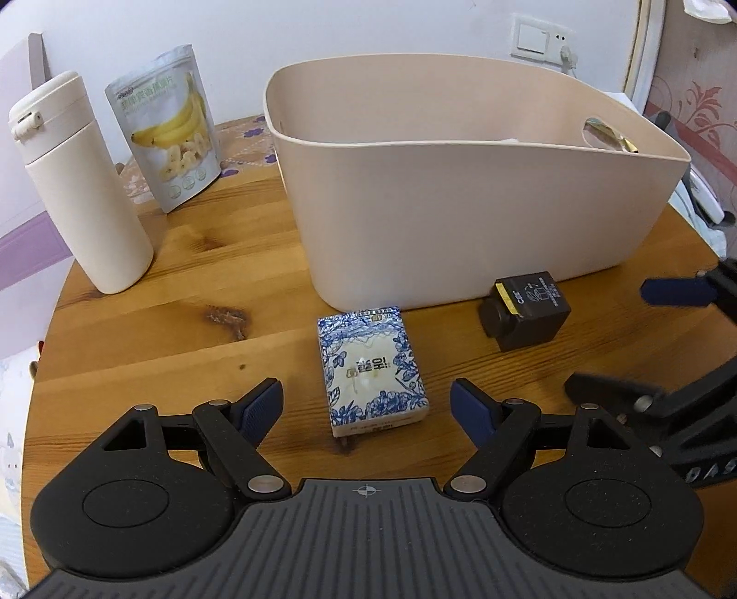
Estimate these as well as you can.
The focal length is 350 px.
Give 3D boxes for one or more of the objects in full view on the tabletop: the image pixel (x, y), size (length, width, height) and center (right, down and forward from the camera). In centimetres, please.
- small black box: [522, 311]; [4.7, 3.3, 3.2]; [9.0, 1.1, 19.1] cm

